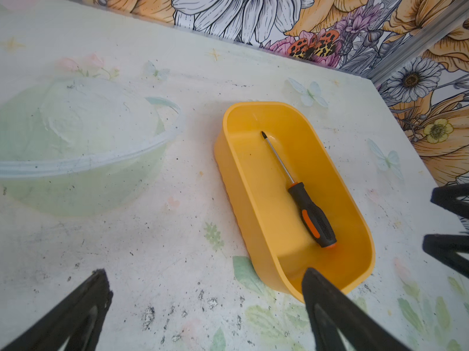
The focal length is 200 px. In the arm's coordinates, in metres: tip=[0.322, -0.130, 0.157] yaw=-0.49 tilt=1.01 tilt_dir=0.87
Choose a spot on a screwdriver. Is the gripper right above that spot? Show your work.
Screwdriver: at (314, 218)
Spot straight below the gripper: (162, 287)
Offset right in the image ≈ 0.223 m
Offset up in the image ≈ 0.087 m
Image right, in the arm's axes = (cos(yaw), sin(yaw)) = (cos(-0.49), sin(-0.49)) = (0.882, -0.471)
Image up, in the arm's axes = (-sin(yaw), cos(yaw)) = (0.471, 0.882)
Move = offset right × image right + offset up × image up = 0.223 × (0.882, -0.471) + 0.087 × (0.471, 0.882) = (0.238, -0.028) m
Target = tip + move = (0.322, -0.130) + (0.238, -0.028) = (0.560, -0.158) m
Distance to move = √(0.238² + (-0.028)²) = 0.240 m
Lined up (within 0.02 m)? 0.240 ≥ 0.02, so no
